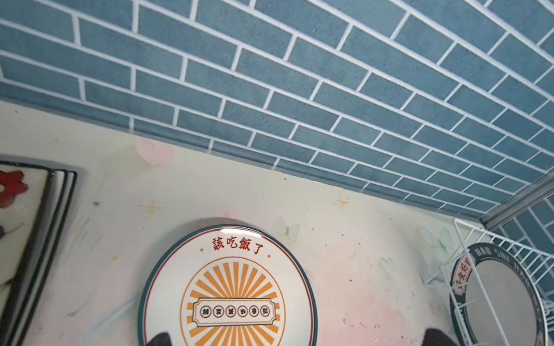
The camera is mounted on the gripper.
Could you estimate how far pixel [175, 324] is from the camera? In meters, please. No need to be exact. 0.30 m
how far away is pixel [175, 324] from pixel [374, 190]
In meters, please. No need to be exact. 0.47 m
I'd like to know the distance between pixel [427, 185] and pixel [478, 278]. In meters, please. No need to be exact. 0.29 m
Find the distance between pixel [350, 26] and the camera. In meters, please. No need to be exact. 0.37 m
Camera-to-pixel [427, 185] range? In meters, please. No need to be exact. 0.62 m
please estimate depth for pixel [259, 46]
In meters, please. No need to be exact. 0.38 m
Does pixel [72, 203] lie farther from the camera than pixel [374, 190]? Nope
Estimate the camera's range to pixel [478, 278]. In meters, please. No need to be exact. 0.36 m
